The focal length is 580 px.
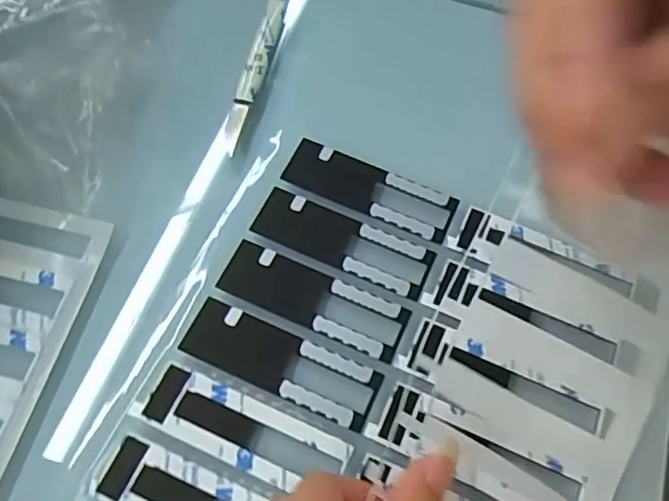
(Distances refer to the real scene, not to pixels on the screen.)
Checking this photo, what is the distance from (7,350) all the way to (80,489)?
69mm

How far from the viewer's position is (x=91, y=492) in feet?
0.740

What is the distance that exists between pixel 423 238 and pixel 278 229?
0.231 ft

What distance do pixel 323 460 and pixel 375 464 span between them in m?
0.021

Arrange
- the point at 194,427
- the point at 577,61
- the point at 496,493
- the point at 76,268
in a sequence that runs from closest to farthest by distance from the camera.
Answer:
the point at 577,61, the point at 496,493, the point at 194,427, the point at 76,268

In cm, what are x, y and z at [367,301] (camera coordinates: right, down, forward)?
(1.5, 2.3, 26.7)

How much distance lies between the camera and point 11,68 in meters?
0.291

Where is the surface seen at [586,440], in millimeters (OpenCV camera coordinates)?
(105, 79, 237)

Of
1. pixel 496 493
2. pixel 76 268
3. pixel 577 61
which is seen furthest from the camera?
pixel 76 268

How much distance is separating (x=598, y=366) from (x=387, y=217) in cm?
11.7

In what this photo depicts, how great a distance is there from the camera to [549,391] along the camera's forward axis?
0.247 meters

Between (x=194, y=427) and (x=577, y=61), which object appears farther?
(x=194, y=427)

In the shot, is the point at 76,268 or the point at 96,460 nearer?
the point at 96,460

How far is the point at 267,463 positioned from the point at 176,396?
0.047 metres

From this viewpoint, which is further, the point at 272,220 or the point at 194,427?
the point at 272,220

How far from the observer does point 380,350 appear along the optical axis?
0.256m

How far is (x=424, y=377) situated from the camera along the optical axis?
9.87 inches

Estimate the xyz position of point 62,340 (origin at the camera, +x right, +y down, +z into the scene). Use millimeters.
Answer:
(-119, 39, 256)

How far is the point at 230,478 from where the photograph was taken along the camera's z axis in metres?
0.230

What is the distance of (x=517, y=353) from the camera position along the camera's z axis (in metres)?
0.255

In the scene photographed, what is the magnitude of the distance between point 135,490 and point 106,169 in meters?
0.154

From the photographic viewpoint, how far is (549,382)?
9.80 inches

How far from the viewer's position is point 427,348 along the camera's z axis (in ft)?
0.847
